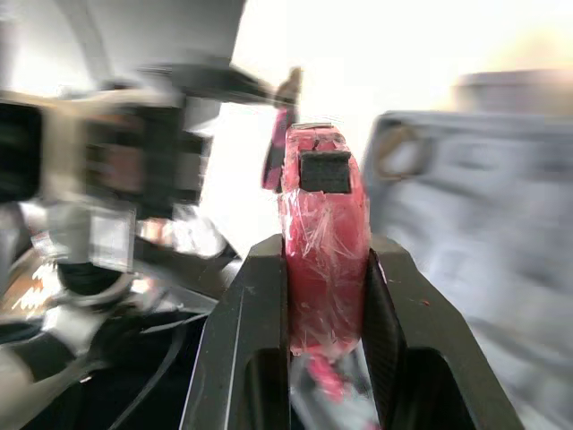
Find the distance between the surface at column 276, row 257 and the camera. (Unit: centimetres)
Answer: 8
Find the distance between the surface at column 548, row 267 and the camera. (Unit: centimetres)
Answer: 15
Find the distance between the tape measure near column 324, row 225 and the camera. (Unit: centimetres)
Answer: 7
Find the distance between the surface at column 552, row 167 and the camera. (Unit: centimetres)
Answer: 16
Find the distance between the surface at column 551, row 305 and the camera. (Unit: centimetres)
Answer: 15
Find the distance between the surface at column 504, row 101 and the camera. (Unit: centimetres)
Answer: 17
